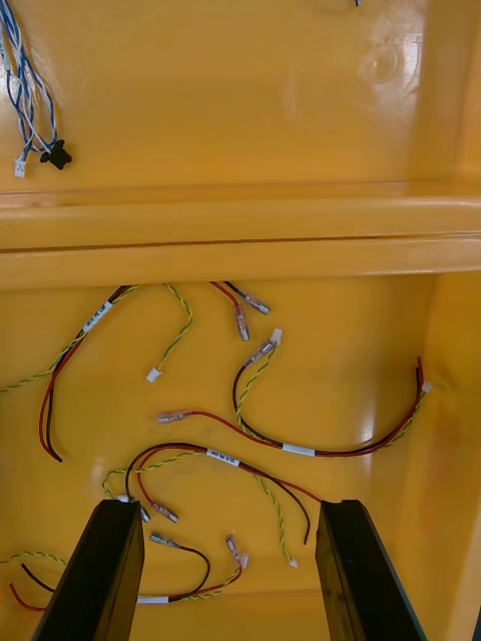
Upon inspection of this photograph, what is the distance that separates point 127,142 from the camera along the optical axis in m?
0.197

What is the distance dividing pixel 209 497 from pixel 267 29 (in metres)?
0.278

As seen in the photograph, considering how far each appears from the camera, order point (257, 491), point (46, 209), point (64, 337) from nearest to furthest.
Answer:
point (46, 209)
point (64, 337)
point (257, 491)

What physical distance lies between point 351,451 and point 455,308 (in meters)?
0.116

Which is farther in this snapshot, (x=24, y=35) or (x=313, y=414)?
(x=313, y=414)

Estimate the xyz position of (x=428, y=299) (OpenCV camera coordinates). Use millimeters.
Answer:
(117, -12, 235)

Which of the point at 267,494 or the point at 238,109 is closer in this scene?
the point at 238,109

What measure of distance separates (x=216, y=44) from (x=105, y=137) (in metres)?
0.069

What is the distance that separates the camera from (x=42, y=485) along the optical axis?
26.6 cm

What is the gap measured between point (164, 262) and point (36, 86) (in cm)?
11.5

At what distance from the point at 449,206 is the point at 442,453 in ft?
0.514

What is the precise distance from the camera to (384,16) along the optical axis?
0.184m

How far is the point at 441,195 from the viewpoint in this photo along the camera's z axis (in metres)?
0.153

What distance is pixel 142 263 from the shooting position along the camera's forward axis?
0.510ft

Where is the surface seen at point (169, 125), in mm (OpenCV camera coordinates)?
(-31, -97, 196)

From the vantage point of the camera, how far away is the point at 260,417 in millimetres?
255

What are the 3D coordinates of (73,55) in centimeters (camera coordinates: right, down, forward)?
(-7.4, -12.4, 18.3)

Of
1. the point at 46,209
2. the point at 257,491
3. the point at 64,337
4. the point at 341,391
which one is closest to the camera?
the point at 46,209

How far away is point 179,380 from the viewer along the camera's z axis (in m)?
0.244

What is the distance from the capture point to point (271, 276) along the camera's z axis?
0.160 m

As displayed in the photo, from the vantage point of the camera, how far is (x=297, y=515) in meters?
0.286

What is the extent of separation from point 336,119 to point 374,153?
2.7 cm

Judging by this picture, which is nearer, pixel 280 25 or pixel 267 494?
pixel 280 25
